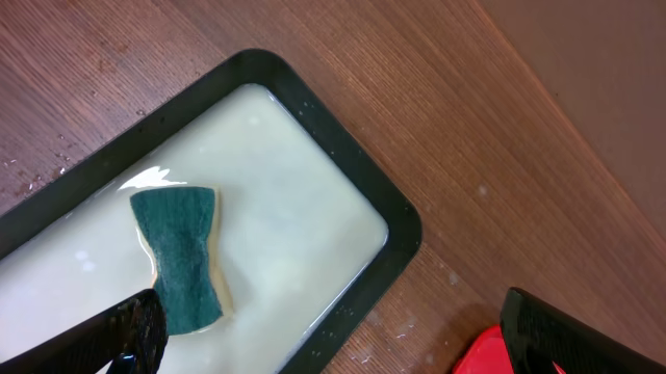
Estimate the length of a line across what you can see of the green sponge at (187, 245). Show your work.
Physical span ≈ 8.5 cm
Endpoints: (171, 187), (209, 324)
Apparent span = sqrt((209 - 171)^2 + (324 - 187)^2) = 142 px
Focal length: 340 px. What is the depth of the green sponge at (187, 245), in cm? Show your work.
Distance = focal length * physical span / apparent span = 340 * 8.5 / 142 = 20.4 cm
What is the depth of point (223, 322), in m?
0.230
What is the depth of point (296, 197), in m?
0.261
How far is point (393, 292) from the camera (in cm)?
27.9
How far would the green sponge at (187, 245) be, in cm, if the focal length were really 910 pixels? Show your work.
Distance = focal length * physical span / apparent span = 910 * 8.5 / 142 = 54.5 cm
